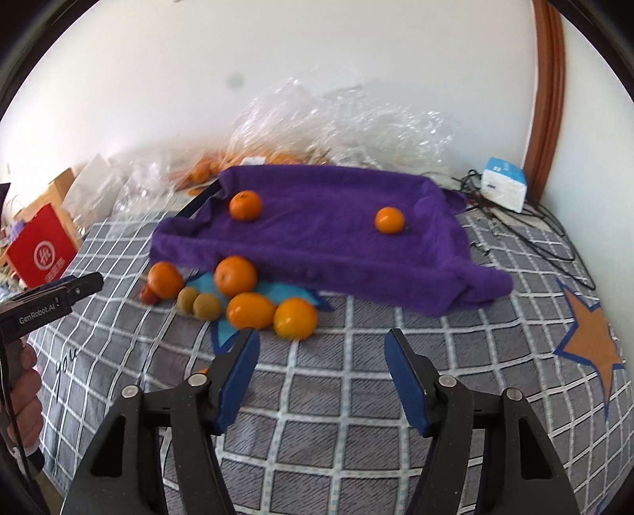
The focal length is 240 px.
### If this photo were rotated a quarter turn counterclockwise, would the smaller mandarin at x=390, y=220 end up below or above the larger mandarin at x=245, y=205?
Above

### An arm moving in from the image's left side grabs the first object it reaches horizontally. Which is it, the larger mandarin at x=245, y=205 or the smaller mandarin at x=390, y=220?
The larger mandarin

